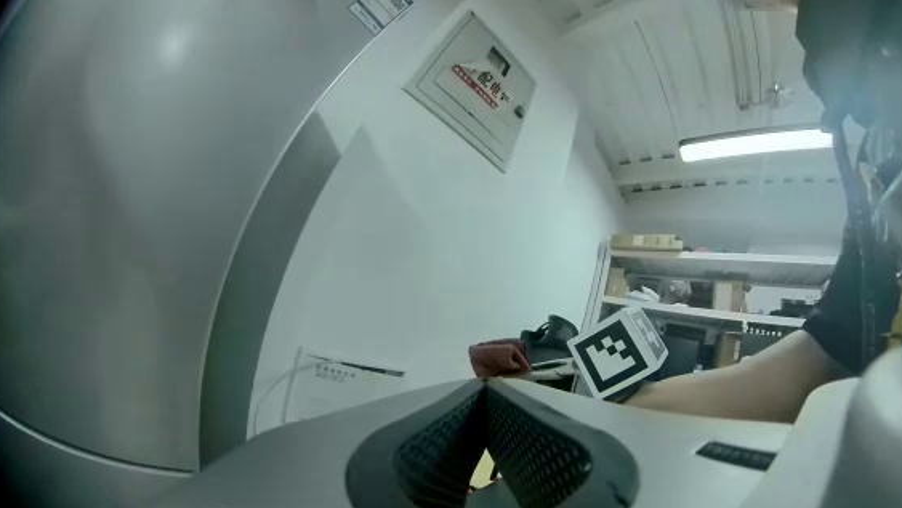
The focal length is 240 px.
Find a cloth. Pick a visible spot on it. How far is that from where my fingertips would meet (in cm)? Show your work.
Where the fingertips would meet: at (503, 364), depth ≈ 11.0 cm
Cloth: at (499, 359), depth ≈ 29.1 cm
Ahead = object depth − fingertip depth = 29.1 − 11.0 = 18.1 cm
Right of the fingertips ≈ 0.7 cm
Down from the fingertips ≈ 8.2 cm
Straight-line distance = √(ahead² + right² + down²) = √(18.1² + 0.7² + 8.2²) = 19.9 cm
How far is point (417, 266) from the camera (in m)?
0.70
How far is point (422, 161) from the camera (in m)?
0.70
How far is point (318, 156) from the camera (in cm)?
51.1
